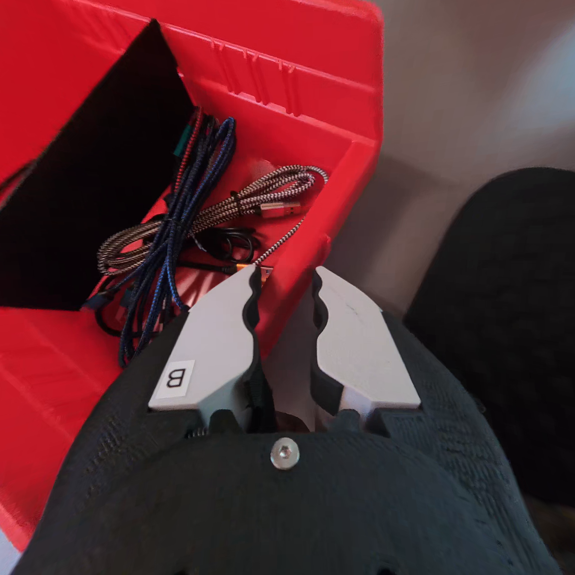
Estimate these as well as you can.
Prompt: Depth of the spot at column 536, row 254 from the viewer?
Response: 0.14 metres

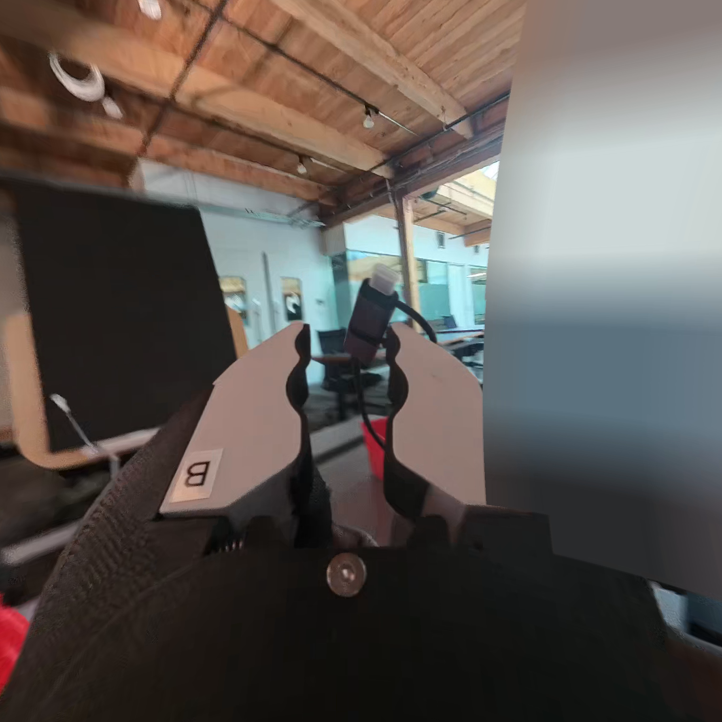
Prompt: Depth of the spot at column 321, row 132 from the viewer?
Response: 3.78 metres

